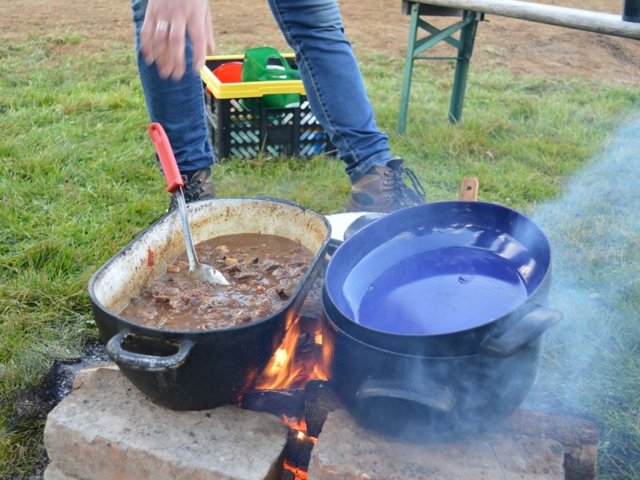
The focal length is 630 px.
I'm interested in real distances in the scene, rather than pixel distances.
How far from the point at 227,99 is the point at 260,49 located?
533 mm

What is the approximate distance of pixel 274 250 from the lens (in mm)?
2164

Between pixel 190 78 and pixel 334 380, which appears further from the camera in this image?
pixel 190 78

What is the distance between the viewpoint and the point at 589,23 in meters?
3.53

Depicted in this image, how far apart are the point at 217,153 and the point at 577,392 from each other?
255 cm

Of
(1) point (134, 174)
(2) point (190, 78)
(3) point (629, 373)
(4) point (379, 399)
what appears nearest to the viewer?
(4) point (379, 399)

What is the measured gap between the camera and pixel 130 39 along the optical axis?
6496 millimetres

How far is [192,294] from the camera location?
1.84 m

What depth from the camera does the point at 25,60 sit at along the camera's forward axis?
5.52 metres

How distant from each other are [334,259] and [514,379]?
546 mm

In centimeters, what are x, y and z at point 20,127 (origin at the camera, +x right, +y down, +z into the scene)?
(-192, -72, 406)

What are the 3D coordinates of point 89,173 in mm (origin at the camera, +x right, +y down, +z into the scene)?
(-1286, -372, 3537)

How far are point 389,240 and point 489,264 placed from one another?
30 cm

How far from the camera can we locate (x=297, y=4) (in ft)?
8.41

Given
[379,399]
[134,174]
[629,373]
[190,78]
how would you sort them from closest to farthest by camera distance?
1. [379,399]
2. [629,373]
3. [190,78]
4. [134,174]

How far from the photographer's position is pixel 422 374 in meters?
1.34

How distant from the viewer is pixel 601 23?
348cm

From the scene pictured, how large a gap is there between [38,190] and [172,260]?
161 centimetres

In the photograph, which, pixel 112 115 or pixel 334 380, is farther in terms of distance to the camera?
pixel 112 115

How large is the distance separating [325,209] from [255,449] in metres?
1.83

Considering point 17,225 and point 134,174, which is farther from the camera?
point 134,174

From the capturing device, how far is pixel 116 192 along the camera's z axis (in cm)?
331

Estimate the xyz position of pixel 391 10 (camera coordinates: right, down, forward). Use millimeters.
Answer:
(931, -2981, 8242)
